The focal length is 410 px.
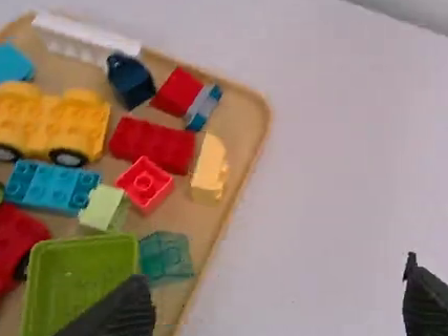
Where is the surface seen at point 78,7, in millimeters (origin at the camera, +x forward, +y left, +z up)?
(436, 151, 167)

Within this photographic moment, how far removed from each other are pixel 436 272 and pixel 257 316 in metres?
0.152

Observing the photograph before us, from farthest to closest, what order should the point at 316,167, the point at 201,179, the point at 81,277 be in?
the point at 316,167, the point at 201,179, the point at 81,277

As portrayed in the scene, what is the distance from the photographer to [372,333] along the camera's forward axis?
0.989 feet

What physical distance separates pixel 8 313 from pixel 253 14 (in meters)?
0.351

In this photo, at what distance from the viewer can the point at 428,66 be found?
42.5cm

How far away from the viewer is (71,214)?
32.3 centimetres

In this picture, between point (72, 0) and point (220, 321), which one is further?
point (72, 0)

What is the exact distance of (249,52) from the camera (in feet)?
1.375

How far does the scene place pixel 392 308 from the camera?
310 millimetres

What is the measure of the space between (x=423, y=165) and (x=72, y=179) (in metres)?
0.303

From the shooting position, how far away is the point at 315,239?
0.333 m

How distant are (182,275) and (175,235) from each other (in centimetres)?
3.0

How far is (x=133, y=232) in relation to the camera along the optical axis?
0.326 meters

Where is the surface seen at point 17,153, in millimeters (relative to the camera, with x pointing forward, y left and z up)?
(335, 158, 12)

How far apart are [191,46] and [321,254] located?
0.794 ft

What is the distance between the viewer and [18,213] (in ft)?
1.011

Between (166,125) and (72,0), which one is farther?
(72,0)

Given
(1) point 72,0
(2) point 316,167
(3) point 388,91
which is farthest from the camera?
(1) point 72,0

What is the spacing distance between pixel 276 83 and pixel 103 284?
0.784 ft

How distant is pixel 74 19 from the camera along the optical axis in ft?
1.405

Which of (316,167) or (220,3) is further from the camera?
(220,3)

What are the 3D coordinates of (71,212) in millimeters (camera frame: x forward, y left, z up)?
(318, 111, -32)
